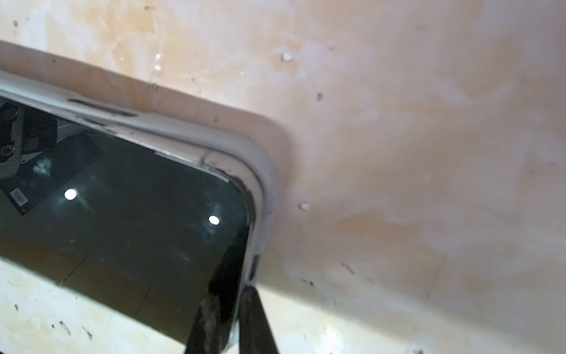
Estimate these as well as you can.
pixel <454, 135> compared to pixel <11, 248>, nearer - pixel <454, 135>
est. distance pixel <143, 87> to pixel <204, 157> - 28 mm
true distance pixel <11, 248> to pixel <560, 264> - 171 mm
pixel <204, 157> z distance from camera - 82 mm
